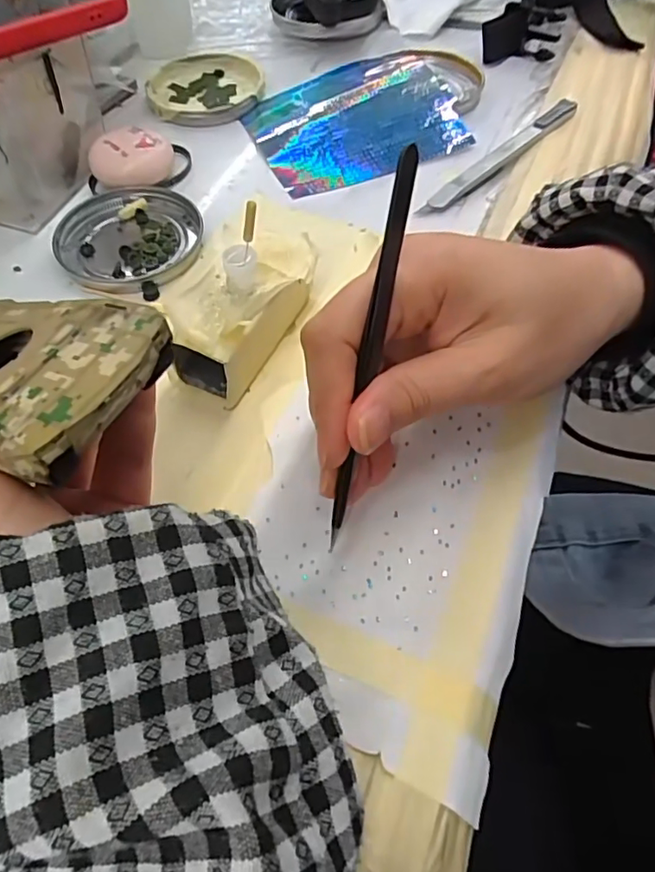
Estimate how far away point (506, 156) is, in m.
0.326
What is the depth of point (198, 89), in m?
0.389
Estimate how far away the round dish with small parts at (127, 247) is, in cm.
31.0
